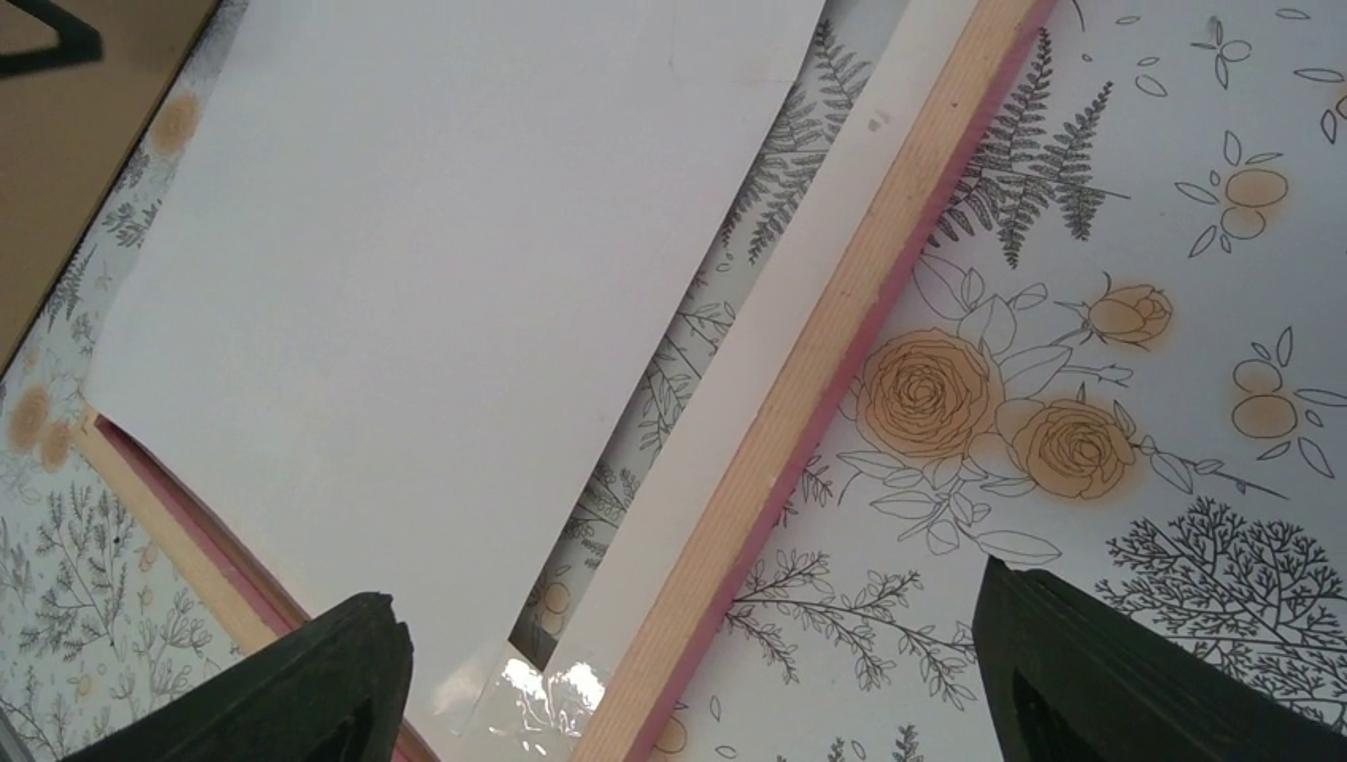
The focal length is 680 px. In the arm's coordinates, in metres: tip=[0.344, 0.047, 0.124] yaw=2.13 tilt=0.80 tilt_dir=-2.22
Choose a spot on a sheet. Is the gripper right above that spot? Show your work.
Sheet: at (464, 165)
Spot straight below the gripper: (835, 610)
Offset right in the picture: about -0.147 m
Offset up in the picture: about 0.187 m
Picture right, in the arm's axes = (cos(yaw), sin(yaw)) = (cos(2.13), sin(2.13)) = (-0.531, 0.848)
Picture up, in the arm's axes = (-sin(yaw), cos(yaw)) = (-0.848, -0.531)
Move = offset right * picture right + offset up * picture up = -0.147 * (-0.531, 0.848) + 0.187 * (-0.848, -0.531) = (-0.081, -0.224) m
New position = tip + move = (0.344, 0.047) + (-0.081, -0.224) = (0.263, -0.177) m
Distance to move = sqrt((-0.081)^2 + (-0.224)^2) = 0.238 m
Lined up (within 0.02 m)? 0.238 >= 0.02, so no
